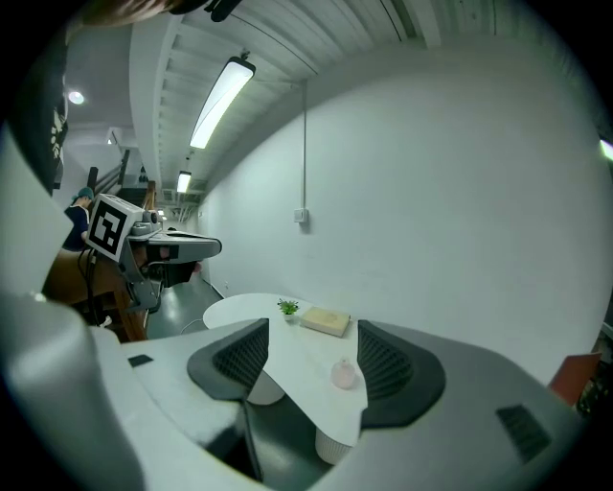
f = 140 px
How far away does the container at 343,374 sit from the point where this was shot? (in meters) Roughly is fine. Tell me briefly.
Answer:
I'd estimate 0.35m.
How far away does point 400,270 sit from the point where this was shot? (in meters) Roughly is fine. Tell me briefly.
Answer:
I'd estimate 0.60m.
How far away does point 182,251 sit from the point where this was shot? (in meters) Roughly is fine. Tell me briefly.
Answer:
I'd estimate 0.16m.
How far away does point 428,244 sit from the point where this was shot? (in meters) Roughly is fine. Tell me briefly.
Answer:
I'd estimate 0.52m.
